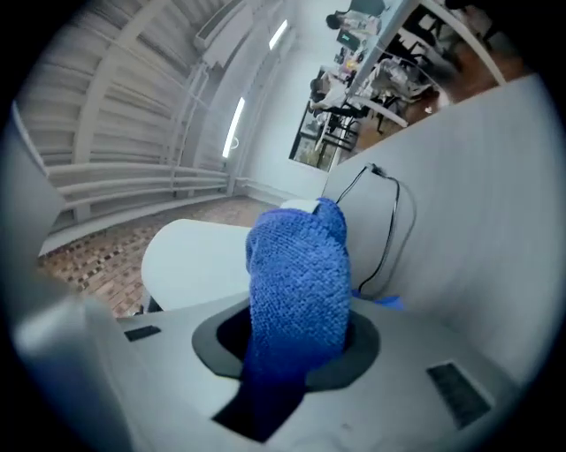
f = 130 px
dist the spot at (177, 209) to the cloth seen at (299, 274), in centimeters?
Around 242.0 cm.
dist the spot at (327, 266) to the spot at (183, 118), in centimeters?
Around 285.4 cm.
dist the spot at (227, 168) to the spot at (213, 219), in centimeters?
Around 187.1 cm.
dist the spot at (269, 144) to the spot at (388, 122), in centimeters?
Around 300.0 cm.
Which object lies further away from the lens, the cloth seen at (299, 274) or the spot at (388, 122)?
The spot at (388, 122).
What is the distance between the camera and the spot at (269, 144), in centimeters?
Around 338.9 cm.
